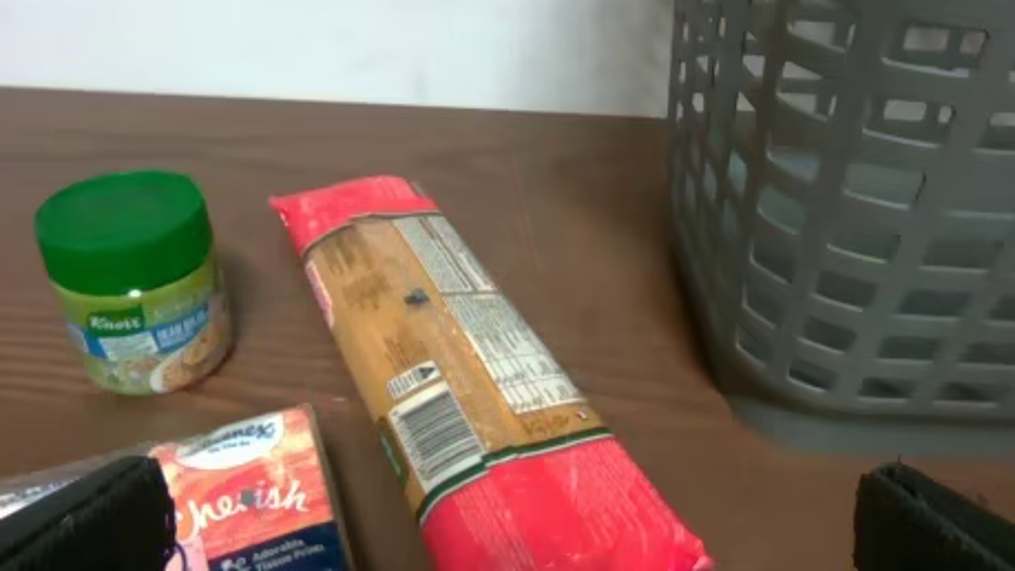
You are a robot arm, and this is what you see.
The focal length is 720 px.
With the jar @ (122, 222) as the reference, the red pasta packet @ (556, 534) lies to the right in the picture.
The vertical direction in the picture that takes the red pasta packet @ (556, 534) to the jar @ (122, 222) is up.
